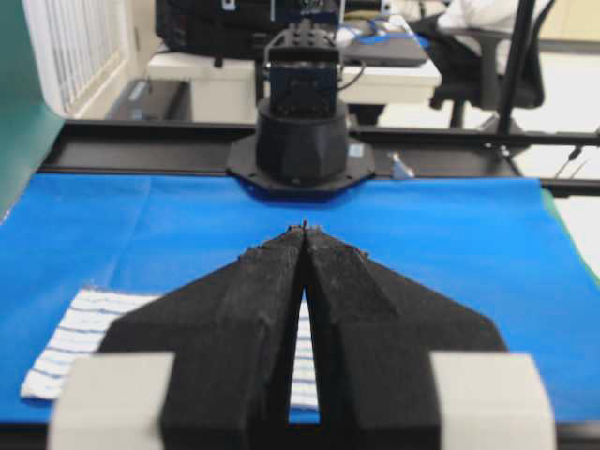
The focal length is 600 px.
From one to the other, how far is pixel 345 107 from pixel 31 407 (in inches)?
29.36

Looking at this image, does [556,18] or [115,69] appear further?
[556,18]

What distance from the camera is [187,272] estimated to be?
2.068 ft

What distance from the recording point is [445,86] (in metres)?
1.869

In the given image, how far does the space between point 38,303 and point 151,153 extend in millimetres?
801

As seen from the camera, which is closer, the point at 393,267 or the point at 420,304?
the point at 420,304

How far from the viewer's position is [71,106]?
1165 mm

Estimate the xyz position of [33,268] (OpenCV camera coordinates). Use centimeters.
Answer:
(-27.4, 5.1, 63.4)

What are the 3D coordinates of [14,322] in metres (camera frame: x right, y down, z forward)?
(-0.043, 0.016, 0.092)

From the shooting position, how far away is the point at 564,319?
0.096m

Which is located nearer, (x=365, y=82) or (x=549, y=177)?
(x=549, y=177)

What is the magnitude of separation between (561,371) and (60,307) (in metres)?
0.080

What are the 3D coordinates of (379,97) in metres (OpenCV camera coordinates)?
(0.196, -0.272, 1.310)

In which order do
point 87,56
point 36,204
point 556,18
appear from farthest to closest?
1. point 556,18
2. point 87,56
3. point 36,204

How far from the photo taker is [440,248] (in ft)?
0.472

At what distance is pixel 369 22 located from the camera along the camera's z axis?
5.081ft

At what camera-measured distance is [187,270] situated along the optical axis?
2.079ft

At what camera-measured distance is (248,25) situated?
1315 millimetres

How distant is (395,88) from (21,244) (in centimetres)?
87.8

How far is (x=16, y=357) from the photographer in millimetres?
89

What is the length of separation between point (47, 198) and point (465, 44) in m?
1.510

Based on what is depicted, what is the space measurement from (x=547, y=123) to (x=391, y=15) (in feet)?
5.636

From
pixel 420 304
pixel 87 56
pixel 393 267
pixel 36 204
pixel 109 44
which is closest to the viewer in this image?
pixel 420 304
